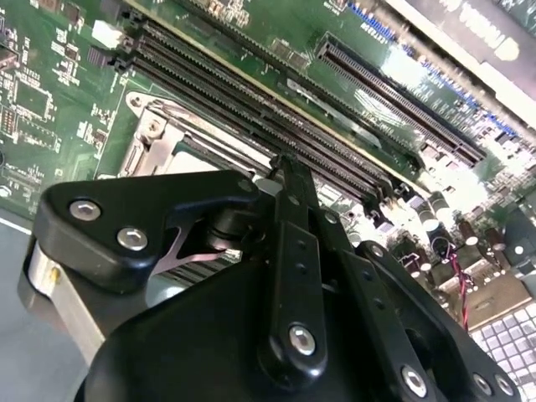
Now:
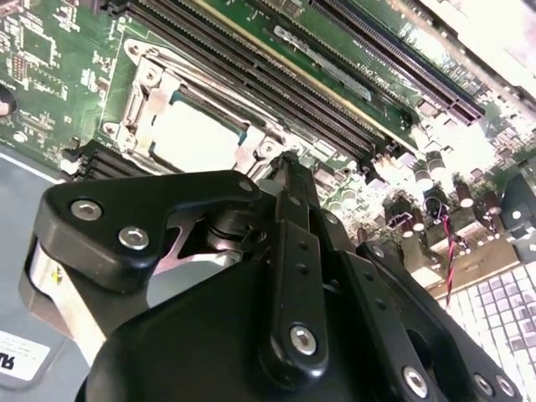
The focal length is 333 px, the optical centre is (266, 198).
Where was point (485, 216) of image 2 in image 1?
[488, 252]
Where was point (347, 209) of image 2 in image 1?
hidden
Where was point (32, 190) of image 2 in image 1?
[15, 248]
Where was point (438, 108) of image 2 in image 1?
[440, 151]
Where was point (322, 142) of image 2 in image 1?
[327, 187]
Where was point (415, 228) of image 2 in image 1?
[422, 268]
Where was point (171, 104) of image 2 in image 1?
[173, 154]
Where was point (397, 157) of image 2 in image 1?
[406, 201]
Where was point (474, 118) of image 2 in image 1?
[477, 160]
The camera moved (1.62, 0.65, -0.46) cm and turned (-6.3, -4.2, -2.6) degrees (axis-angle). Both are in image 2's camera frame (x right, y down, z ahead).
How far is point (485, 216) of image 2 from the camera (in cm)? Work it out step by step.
In image 1: (488, 252)
Lens distortion: small
Without the rotation = (488, 252) rotated by (6.3, 4.2, 2.6) degrees = (520, 228)
Disparity in x = 520 - 485 = 35 px
Pixels from centre = 520 - 266 = 254 px
Depth = (focal length · move right - pixels from centre · move ahead) / disparity = (333 · 1.62 - 254 · (-0.46)) / 35 = (539.46 - (-116.84)) / 35 = 656.3 / 35 = 18.8 cm
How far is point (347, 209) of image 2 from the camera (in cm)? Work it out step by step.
In image 1: hidden, so can't triangulate
Estimated depth ≈ 20.7 cm
